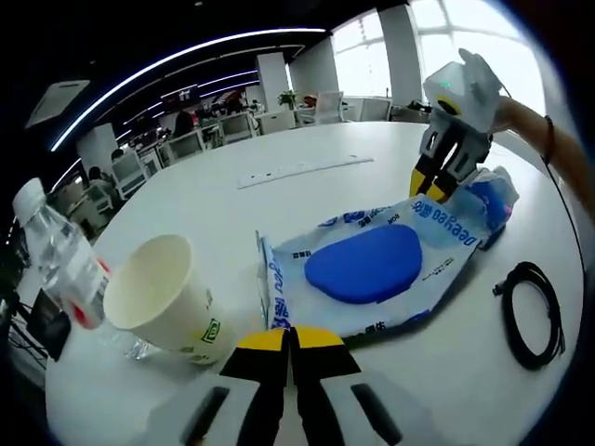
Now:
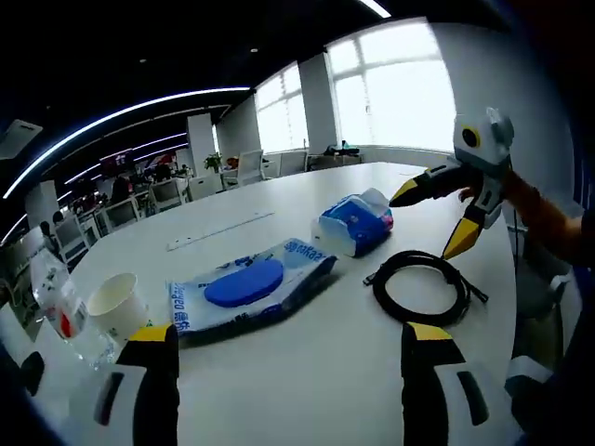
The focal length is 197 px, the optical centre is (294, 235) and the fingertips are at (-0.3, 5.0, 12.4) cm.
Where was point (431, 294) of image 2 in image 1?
[537, 327]
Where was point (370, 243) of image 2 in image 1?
[495, 235]
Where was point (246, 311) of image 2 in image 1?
[382, 319]
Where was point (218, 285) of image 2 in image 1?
[329, 259]
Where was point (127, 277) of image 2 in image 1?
[178, 246]
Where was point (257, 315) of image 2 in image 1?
[396, 325]
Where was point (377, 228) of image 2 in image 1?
[504, 219]
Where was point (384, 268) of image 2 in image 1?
[510, 280]
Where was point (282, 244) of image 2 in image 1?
[408, 203]
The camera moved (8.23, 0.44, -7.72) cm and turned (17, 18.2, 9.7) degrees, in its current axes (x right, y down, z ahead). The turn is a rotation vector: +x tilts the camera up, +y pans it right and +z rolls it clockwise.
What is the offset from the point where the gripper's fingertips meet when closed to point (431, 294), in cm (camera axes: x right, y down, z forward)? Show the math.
In image 1: (537, 327)
Lens distortion: too large to triangulate
Depth by eye: about 19.3 cm
Right of the camera: about 17.0 cm
Down from the camera: about 7.3 cm
From the fingertips = (right, down, depth) - fingertips = (17.0, 7.3, 19.3) - (-0.3, 5.0, 12.4) = (17.3, 2.3, 6.9) cm
Between the fingers? no
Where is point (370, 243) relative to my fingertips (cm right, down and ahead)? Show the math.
In image 1: (495, 235)
Lens distortion: too large to triangulate
Depth by eye: about 31.8 cm
Right of the camera: about 12.9 cm
Down from the camera: about 1.4 cm
From the fingertips = (right, down, depth) - fingertips = (12.9, 1.4, 31.8) - (-0.3, 5.0, 12.4) = (13.2, -3.6, 19.4) cm
Between the fingers? no
